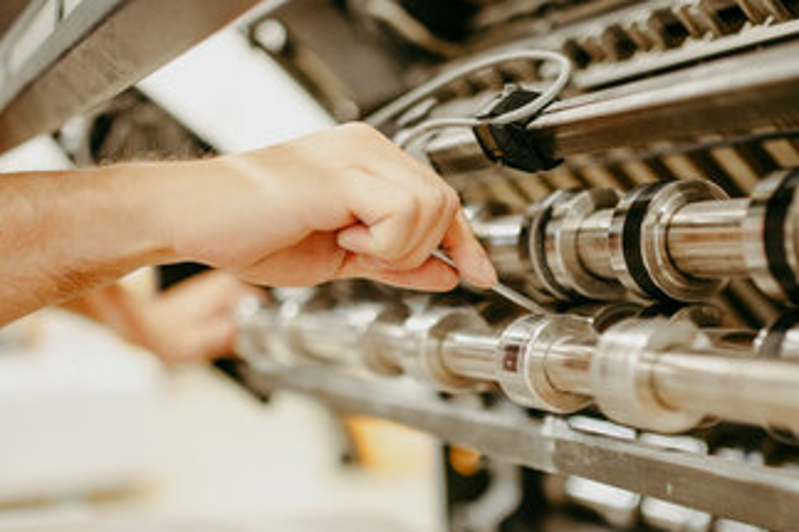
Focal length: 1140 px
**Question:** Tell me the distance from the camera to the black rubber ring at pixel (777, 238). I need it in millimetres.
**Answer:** 599mm

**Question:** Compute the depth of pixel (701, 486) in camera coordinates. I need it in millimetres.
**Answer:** 651mm

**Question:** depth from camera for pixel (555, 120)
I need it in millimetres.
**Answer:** 719mm

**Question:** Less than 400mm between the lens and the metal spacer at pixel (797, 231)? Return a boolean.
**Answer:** false

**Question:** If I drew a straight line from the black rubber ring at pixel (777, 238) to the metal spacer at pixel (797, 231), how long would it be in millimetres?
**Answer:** 11mm

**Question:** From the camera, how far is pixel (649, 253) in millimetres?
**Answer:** 693mm

